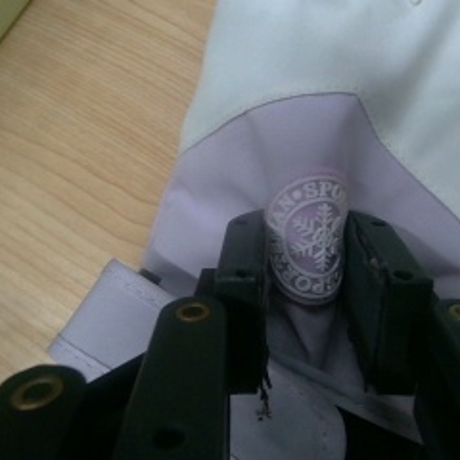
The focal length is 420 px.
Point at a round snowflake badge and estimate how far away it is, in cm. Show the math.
Pixel: (309, 242)
Edges: (306, 177), (306, 303)
Size in the image = 303 - 177 = 126 px
Real size: about 3.0 cm
Depth = focal length * real size / size in the image = 420 * 3.0 / 126 = 10.0 cm
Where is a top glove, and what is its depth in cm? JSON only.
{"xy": [395, 115], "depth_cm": 12.1}
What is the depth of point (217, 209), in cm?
11.8
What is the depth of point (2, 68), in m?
0.216
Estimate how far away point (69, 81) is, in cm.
20.7
